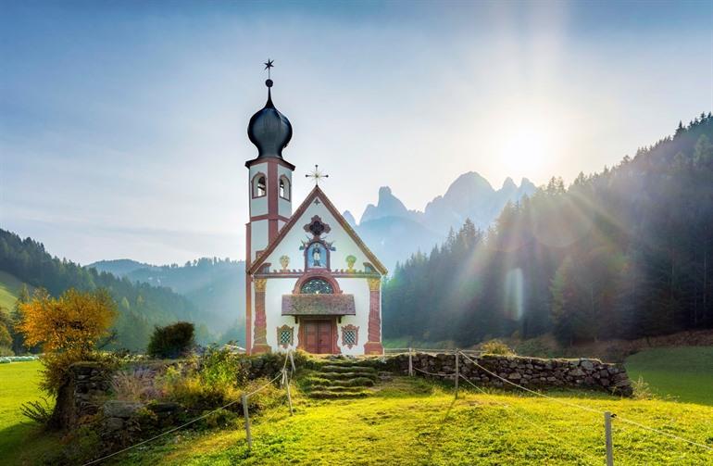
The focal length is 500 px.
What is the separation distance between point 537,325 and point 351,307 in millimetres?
38662

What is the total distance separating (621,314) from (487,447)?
42101mm

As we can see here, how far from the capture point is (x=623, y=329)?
4497 cm

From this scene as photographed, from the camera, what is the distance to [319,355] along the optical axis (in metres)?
19.9

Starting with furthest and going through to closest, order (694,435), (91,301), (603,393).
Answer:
(91,301) → (603,393) → (694,435)

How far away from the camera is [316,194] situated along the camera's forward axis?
26219mm

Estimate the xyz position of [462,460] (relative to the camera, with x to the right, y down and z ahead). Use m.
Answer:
(1.87, 4.02, 8.83)

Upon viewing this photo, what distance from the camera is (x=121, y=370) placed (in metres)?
17.5

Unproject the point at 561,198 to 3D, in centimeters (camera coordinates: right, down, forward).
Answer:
(2653, -443, 6469)

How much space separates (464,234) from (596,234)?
25819 mm

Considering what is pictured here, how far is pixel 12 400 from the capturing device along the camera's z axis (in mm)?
22906

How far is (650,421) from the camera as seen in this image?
34.2ft

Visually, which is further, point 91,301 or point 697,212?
point 697,212

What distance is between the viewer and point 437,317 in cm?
7412

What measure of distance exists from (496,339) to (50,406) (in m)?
50.6

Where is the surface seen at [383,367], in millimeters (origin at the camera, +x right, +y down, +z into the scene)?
(1006, 4942, 18406)

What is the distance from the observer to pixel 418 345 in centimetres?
7356

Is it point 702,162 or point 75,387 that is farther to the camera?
point 702,162

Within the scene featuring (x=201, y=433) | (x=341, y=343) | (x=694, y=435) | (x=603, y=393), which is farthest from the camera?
(x=341, y=343)

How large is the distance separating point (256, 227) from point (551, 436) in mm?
22556

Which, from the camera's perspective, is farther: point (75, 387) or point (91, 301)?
point (91, 301)

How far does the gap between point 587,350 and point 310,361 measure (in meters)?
37.6

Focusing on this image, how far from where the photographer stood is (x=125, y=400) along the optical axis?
13.4 meters
